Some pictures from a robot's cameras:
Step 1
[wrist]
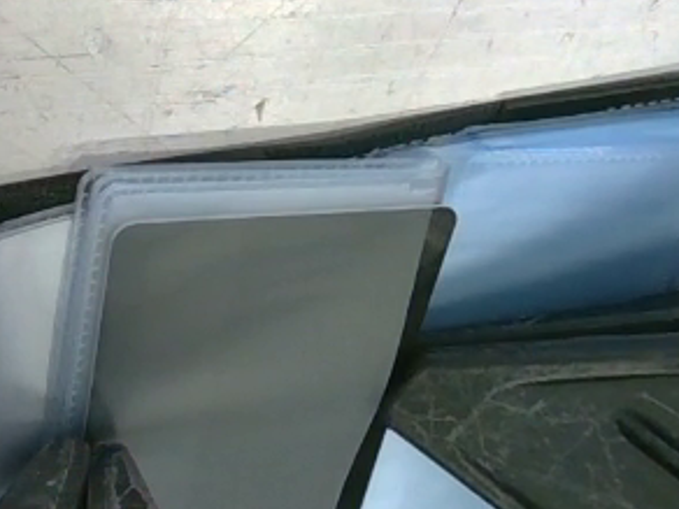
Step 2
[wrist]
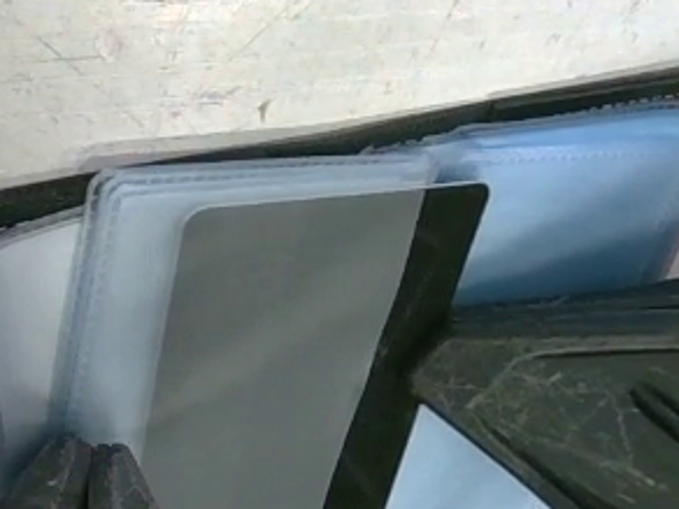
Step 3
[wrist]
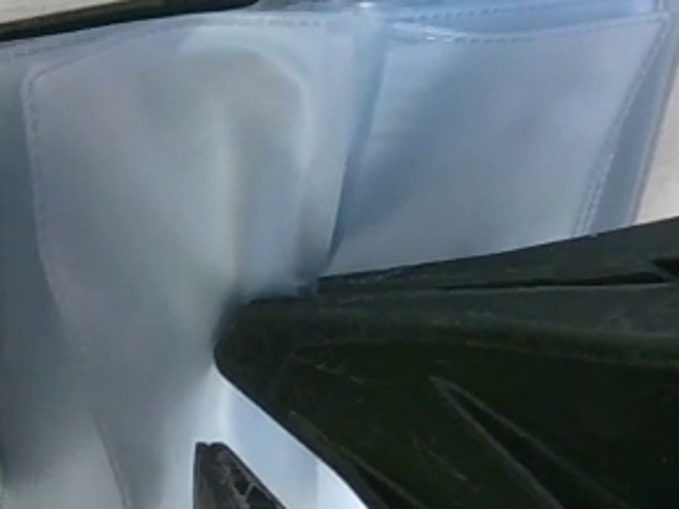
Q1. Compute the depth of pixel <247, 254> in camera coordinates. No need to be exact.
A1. approximately 15 centimeters

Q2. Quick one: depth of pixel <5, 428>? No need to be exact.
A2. approximately 14 centimeters

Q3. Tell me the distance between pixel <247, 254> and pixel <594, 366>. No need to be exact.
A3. approximately 5 centimeters

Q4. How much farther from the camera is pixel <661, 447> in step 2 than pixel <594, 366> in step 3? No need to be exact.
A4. 4 centimeters

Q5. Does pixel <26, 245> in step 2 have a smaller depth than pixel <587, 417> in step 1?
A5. yes

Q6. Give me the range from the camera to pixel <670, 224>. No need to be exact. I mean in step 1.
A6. approximately 19 centimeters

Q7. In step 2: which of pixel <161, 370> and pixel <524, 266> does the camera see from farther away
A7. pixel <524, 266>

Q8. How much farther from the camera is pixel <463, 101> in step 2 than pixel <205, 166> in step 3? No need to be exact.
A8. 2 centimeters

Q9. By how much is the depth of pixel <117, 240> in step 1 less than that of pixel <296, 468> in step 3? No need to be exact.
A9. 5 centimeters

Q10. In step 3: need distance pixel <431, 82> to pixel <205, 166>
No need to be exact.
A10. approximately 4 centimeters

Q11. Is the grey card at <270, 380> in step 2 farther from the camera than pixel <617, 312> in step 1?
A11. no

